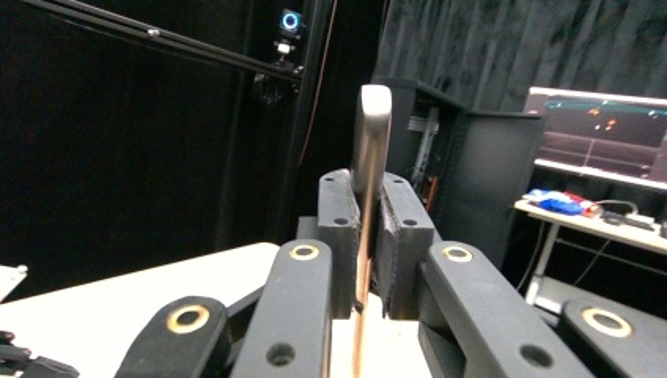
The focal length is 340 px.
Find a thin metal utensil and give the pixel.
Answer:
[372,125]

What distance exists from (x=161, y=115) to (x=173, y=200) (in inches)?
12.94

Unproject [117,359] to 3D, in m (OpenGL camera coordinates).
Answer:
(-0.228, -0.180, -0.360)

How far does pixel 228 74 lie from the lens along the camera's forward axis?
137.3 cm

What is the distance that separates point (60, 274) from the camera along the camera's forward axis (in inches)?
43.65

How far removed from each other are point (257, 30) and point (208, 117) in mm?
396

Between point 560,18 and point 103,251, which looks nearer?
point 103,251

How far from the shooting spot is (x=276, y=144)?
1.57 m

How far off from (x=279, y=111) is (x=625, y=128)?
1.48 m

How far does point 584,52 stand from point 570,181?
64.7cm

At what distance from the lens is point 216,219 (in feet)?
4.89

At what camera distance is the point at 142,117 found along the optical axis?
3.854 ft

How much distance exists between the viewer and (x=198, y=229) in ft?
4.74

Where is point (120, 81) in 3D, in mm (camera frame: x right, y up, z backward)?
(-685, 353, -1098)

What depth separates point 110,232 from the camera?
1.19 meters

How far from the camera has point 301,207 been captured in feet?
5.35

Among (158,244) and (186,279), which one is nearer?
(186,279)

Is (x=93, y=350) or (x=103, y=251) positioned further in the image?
(x=103, y=251)
